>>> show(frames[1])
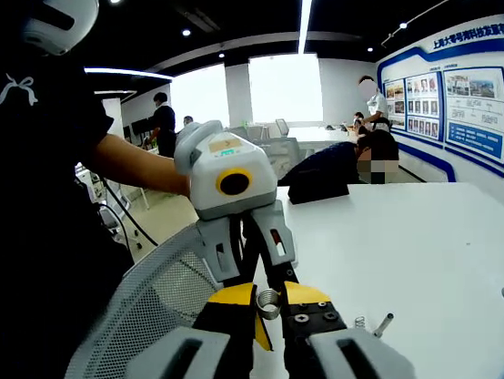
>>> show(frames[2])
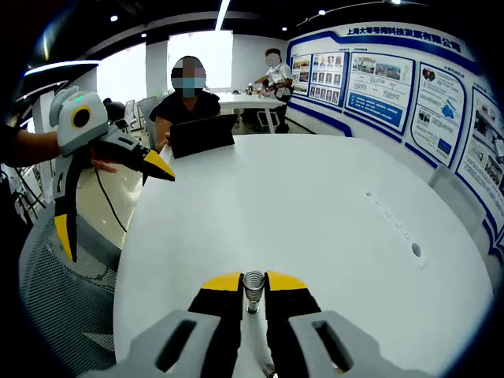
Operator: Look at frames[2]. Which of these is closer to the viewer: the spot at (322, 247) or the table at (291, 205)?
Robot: The spot at (322, 247).
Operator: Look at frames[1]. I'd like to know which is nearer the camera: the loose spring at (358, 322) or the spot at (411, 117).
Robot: The loose spring at (358, 322).
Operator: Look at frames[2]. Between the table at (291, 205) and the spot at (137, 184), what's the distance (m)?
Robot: 2.05 meters.
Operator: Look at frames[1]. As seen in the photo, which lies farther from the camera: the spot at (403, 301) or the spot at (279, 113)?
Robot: The spot at (279, 113).
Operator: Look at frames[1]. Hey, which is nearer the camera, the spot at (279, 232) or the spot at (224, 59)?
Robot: The spot at (279, 232).
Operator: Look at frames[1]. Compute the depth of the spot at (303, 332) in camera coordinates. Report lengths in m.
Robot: 0.06 meters.
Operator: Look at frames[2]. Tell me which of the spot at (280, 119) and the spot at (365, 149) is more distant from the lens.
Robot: The spot at (280, 119).
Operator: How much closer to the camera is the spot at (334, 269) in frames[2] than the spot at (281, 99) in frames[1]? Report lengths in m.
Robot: 4.00 meters.
